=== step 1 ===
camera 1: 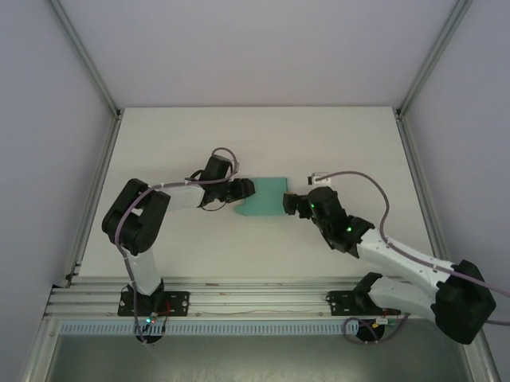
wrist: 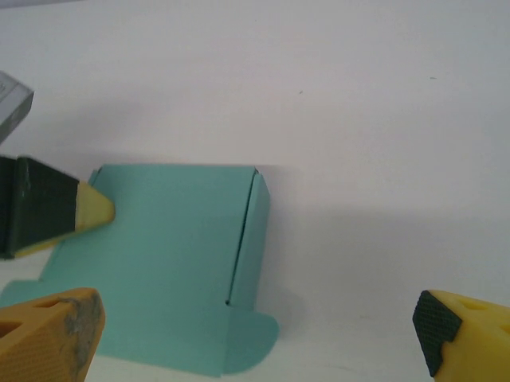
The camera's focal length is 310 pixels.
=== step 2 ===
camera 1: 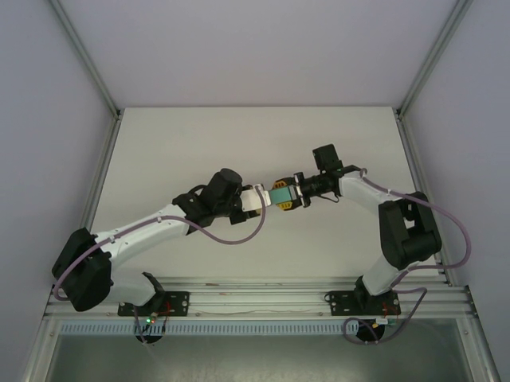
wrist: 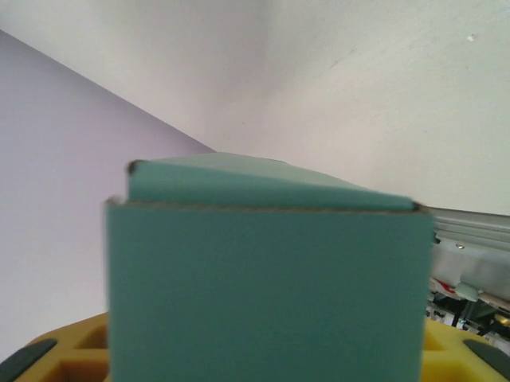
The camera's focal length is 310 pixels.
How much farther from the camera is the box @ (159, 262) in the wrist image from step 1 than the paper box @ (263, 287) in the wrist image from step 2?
17.5cm
